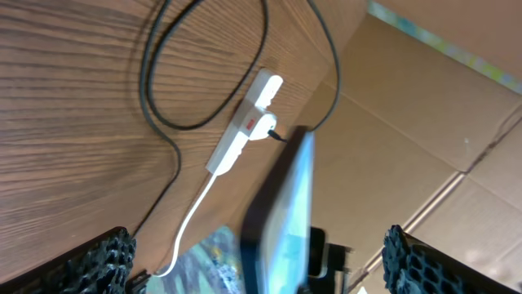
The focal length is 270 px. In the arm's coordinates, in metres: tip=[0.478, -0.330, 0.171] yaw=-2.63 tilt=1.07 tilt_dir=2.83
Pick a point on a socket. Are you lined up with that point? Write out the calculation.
Socket: at (244, 123)
Spot straight below the gripper: (2, 17)
Gap right in the picture: about 0.138 m
Gap up in the picture: about -0.270 m
Picture right, in the arm's axes = (cos(yaw), sin(yaw)) = (cos(-2.63), sin(-2.63)) = (-0.872, -0.490)
Picture up, in the arm's axes = (-sin(yaw), cos(yaw)) = (0.490, -0.872)
Move = gap right * picture right + gap up * picture up = 0.138 * (-0.872, -0.490) + (-0.270) * (0.490, -0.872) = (-0.253, 0.168) m
Target = tip + move = (0.478, -0.330) + (-0.253, 0.168) = (0.225, -0.162) m
Length of the move = sqrt((-0.253)^2 + 0.168^2) = 0.304 m
Lined up (within 0.02 m)? 0.304 >= 0.02, so no
